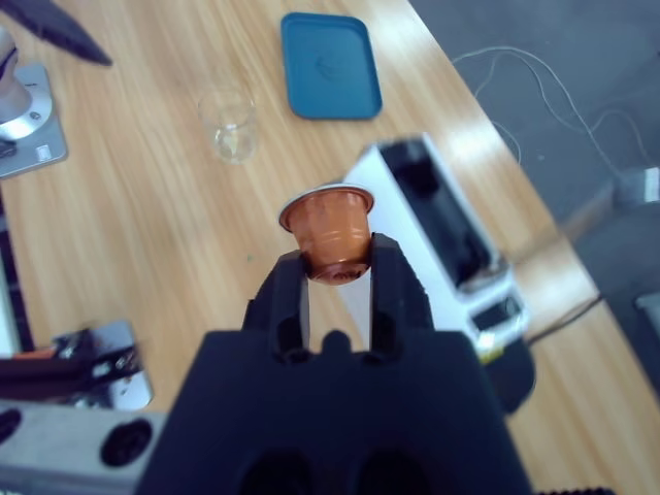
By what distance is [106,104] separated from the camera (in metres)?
0.471

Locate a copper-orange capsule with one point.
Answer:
[327,224]

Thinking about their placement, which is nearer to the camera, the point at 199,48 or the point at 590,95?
the point at 199,48

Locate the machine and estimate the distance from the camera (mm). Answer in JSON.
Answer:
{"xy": [433, 237], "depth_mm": 256}

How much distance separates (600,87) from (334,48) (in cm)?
218.2

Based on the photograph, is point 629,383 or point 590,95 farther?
point 590,95

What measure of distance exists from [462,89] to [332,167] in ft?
1.097

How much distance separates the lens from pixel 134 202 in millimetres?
435

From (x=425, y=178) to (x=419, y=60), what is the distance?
18.97 inches

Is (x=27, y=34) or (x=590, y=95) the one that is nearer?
(x=27, y=34)

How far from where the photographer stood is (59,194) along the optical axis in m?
0.420

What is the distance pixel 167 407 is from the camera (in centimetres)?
37.3

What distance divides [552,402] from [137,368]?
0.583 metres

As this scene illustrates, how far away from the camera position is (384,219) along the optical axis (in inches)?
10.69

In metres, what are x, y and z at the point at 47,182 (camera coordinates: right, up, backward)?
(-0.408, 0.112, -0.422)

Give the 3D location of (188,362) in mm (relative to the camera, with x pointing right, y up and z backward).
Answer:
(-191, -129, -391)

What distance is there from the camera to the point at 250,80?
1.735 ft

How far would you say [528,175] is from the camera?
5.041ft

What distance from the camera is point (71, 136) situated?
44.7 centimetres
